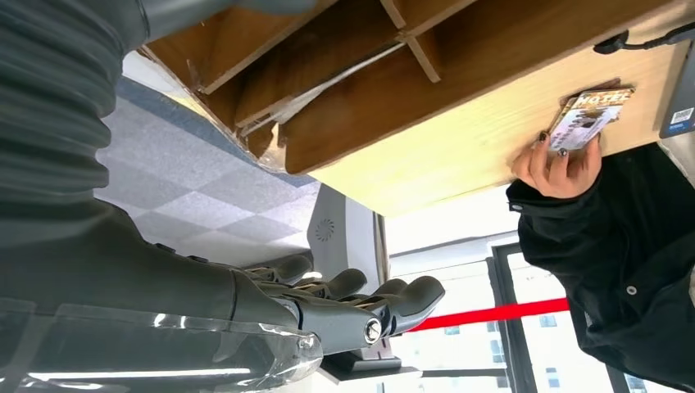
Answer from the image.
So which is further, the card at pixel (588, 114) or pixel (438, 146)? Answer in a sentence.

Given the card at pixel (588, 114) and pixel (438, 146), the farther one from the lens is pixel (438, 146).

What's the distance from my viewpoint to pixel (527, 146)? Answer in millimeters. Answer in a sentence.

Pixel (527, 146) is at a depth of 448 millimeters.

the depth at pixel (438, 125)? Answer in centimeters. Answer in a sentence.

Relative to the camera, pixel (438, 125) sits at a depth of 40.3 centimeters.

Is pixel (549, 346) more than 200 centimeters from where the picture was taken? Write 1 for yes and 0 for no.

1

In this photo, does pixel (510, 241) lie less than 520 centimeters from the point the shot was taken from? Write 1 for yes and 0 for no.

1

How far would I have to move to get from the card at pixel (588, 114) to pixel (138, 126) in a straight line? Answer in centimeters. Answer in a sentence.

The distance of the card at pixel (588, 114) from pixel (138, 126) is about 185.0 centimeters.

